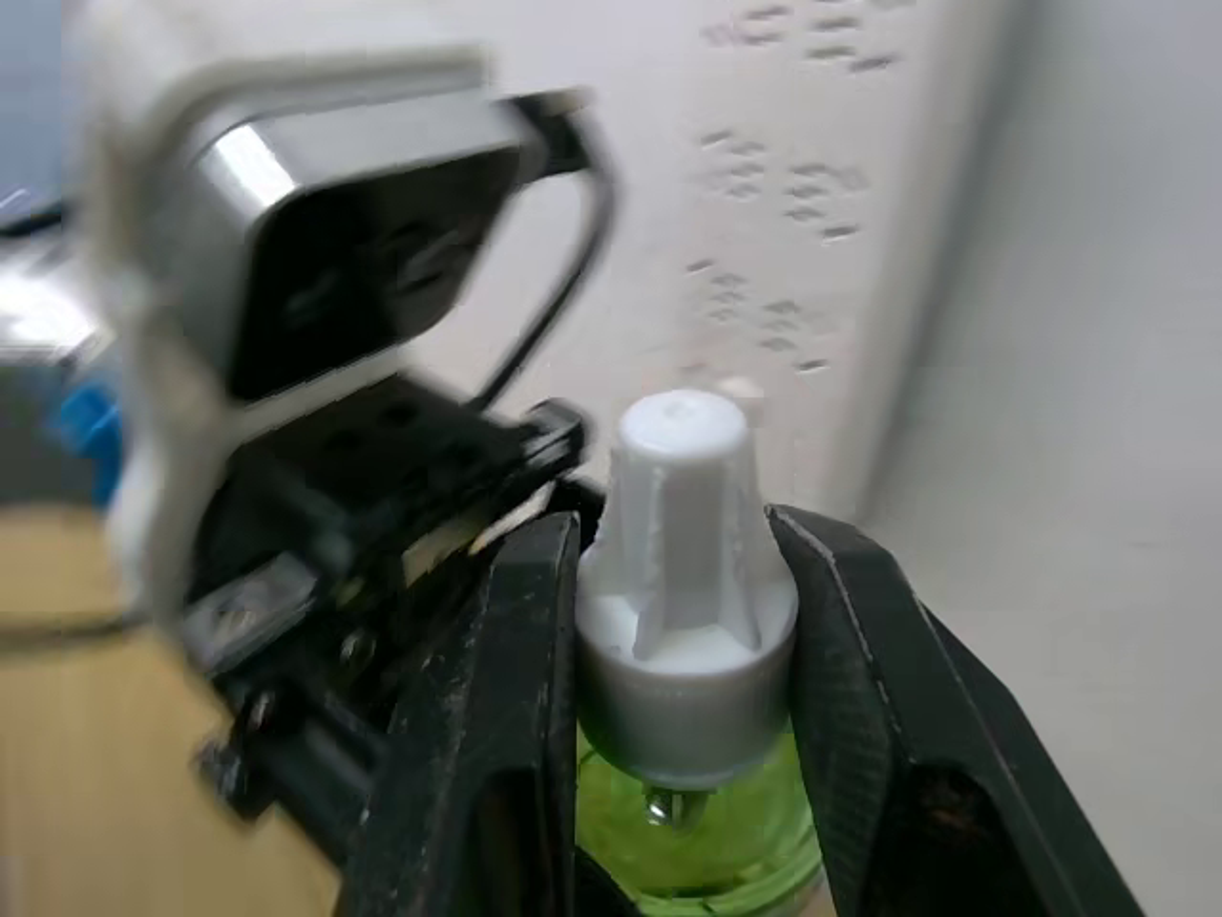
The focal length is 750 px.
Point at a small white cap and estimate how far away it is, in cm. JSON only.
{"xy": [684, 591], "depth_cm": 7.6}
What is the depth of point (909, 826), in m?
0.06
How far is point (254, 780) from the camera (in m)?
0.12
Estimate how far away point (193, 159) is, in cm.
8.0
